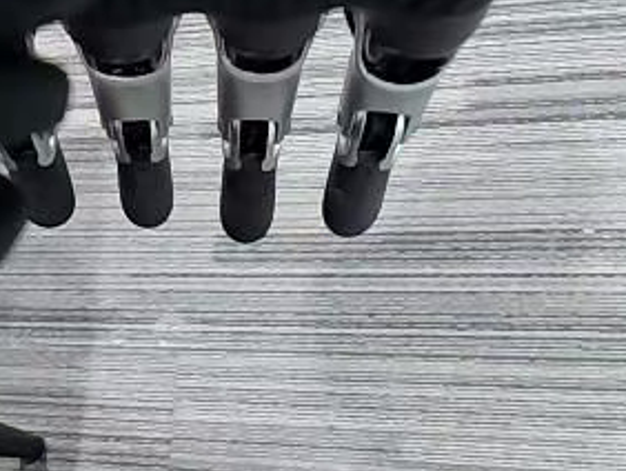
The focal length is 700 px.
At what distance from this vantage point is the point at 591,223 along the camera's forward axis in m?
0.624

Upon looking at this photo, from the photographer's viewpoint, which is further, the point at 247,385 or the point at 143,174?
the point at 247,385

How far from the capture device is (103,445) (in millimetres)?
568

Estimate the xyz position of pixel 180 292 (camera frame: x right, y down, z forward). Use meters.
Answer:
(-0.117, 0.048, 0.617)

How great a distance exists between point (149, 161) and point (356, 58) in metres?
0.060

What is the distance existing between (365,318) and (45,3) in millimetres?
547

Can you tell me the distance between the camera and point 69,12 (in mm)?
72

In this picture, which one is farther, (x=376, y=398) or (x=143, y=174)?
(x=376, y=398)

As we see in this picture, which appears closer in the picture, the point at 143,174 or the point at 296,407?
the point at 143,174

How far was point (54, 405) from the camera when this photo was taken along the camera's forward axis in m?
0.584

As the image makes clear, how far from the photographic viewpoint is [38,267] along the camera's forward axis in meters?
0.635

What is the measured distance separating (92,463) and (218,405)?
12.2 centimetres

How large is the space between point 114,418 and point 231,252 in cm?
18.0

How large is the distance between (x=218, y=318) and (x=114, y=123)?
0.454 meters

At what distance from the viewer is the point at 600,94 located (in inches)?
26.18

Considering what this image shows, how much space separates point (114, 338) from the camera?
604mm

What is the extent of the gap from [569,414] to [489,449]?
0.213 ft

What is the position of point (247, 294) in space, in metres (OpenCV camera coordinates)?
(-0.057, 0.049, 0.613)

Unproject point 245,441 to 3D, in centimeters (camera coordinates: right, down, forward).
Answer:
(-5.4, 16.8, 56.5)

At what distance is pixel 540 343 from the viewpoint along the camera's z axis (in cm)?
58.9

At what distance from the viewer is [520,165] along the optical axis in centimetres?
64.6
